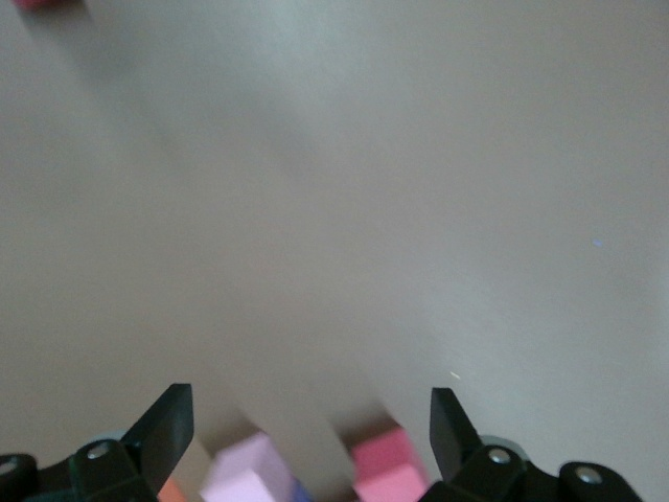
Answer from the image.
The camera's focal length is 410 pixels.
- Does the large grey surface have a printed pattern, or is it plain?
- Plain, with soft shadows
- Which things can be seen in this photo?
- A grey surface, several colourful blocks including pink and lavender ones, a bit of a red object in a corner, and two black gripper fingers.
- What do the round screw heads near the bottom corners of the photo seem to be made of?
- Shiny metal
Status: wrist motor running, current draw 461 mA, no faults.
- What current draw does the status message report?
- The reported current draw is 461 mA.
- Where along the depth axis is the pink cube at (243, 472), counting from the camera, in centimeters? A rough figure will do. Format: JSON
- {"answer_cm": 39}
